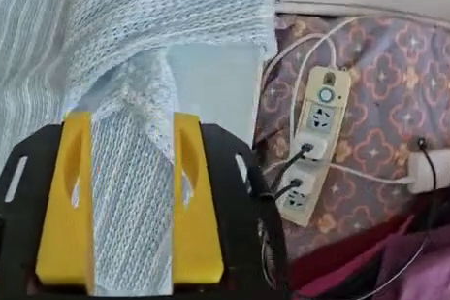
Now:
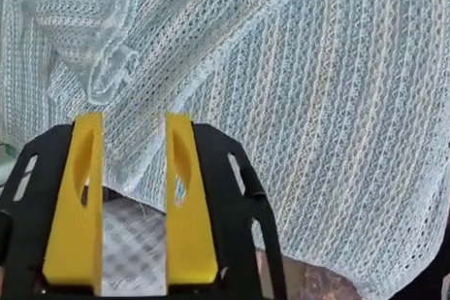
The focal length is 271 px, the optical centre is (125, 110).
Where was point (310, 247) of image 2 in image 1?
hidden
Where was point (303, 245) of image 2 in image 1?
hidden
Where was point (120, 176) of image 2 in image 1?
out of view
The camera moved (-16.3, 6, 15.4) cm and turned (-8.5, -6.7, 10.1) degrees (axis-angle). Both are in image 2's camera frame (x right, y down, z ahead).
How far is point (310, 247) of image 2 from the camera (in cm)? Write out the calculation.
Match in image 1: hidden, so can't triangulate
Estimated depth ≈ 21.8 cm
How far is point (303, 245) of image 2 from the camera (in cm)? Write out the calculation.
Match in image 1: hidden, so can't triangulate
Estimated depth ≈ 22.3 cm
